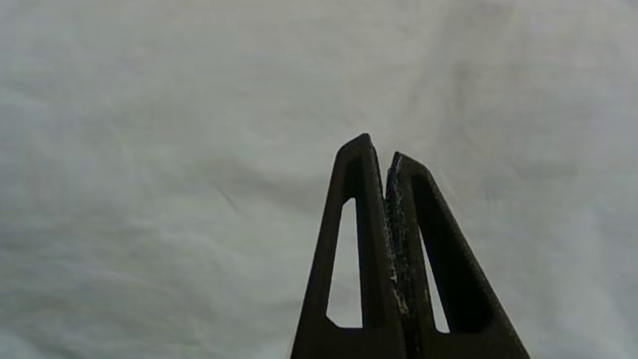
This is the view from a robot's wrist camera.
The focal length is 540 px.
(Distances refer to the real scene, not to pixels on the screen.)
The Euclidean distance from the point at <560, 165> to the point at <314, 36> measures 143 mm.
In this image, the depth of the point at <245, 169> is roughly 289 mm.
The camera is separated from the point at <314, 36> by 290 mm.
In camera coordinates, the point at <395, 20> has a depth of 309 mm.
Between the point at <446, 25> and the point at <560, 165>, the one that lies farther from the camera is the point at <446, 25>.
The point at <193, 105> has a depth from the camera of 286 mm.
